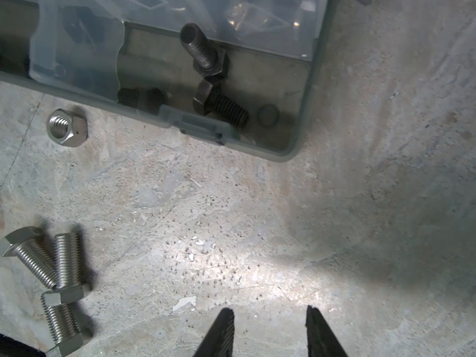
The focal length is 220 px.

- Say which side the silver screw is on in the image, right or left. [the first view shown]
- Left
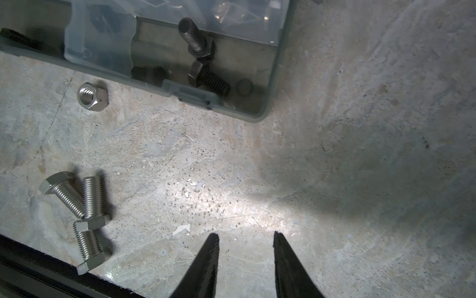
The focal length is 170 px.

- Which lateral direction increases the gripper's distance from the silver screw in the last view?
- Right
